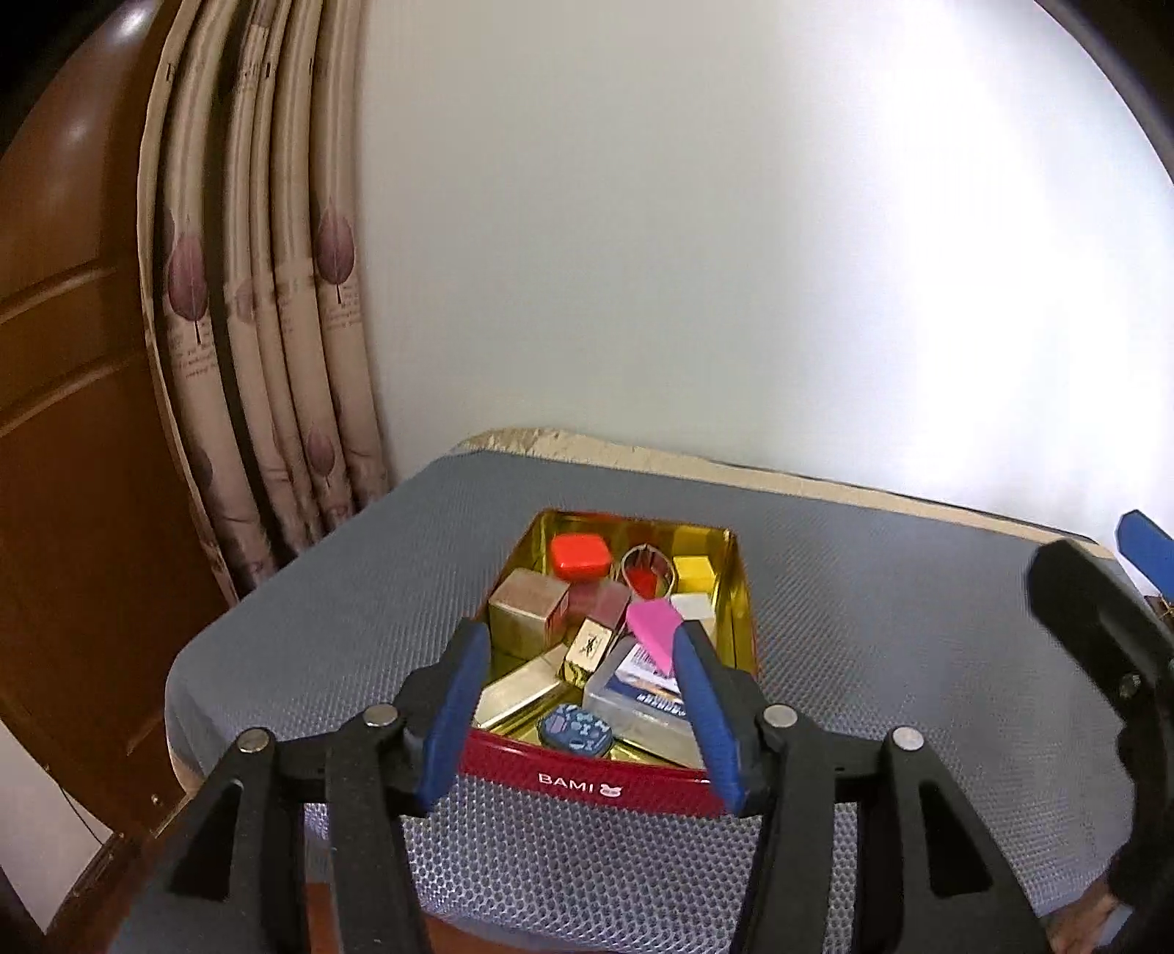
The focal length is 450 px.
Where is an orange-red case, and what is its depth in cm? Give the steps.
Pixel: (581, 552)
Endpoints: (548, 558), (612, 558)
Apparent size = 612 - 548 = 64 px
Actual size ≈ 5.1 cm
Depth = focal length · actual size / apparent size = 450 · 5.1 / 64 = 35.9 cm
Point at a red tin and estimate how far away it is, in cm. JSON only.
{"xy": [587, 782], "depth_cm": 20.4}
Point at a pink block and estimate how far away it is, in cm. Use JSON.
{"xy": [652, 628], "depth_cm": 28.6}
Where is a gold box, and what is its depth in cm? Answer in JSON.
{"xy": [524, 610], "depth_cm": 29.6}
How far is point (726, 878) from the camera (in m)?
0.17
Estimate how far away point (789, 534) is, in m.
0.46
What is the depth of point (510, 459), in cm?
64.4
